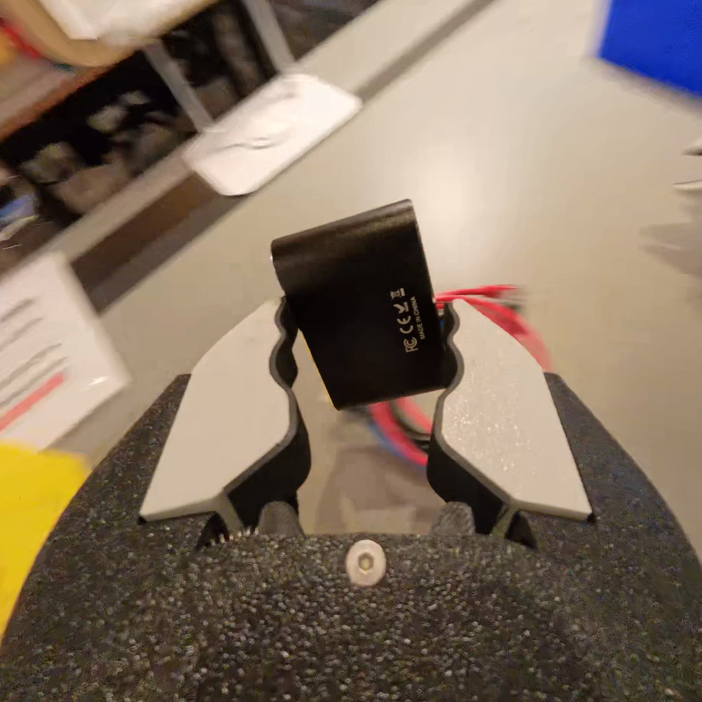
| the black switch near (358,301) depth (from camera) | 124mm |
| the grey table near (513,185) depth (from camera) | 358mm |
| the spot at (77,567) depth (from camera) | 57mm |
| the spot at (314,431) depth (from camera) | 316mm |
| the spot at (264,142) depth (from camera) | 481mm |
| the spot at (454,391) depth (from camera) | 84mm |
